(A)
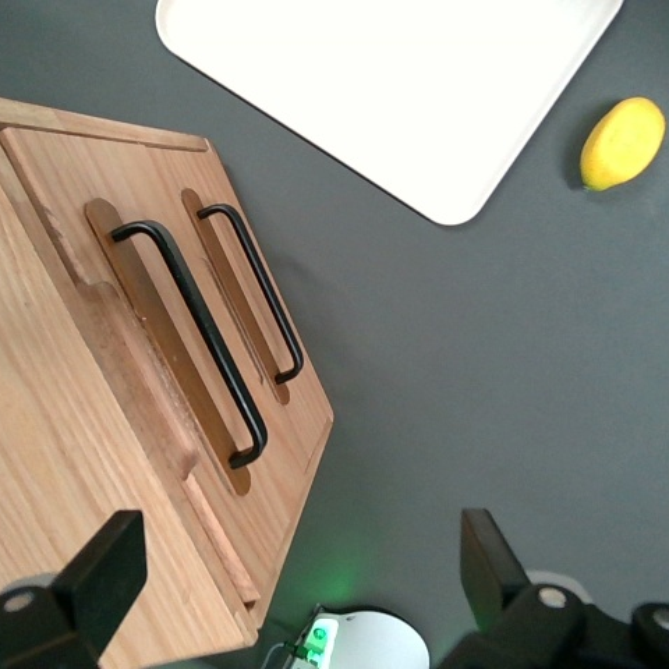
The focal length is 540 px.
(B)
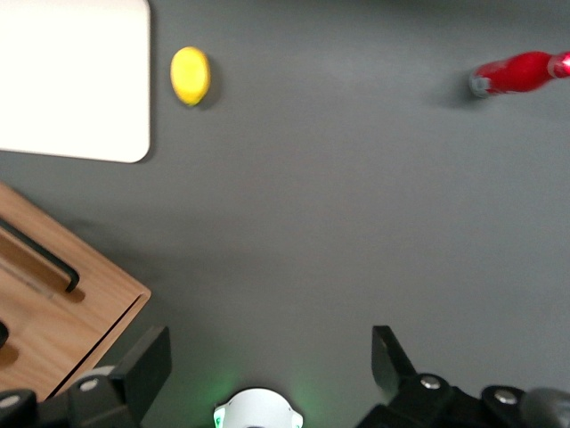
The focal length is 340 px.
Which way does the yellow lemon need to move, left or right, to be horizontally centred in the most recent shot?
right

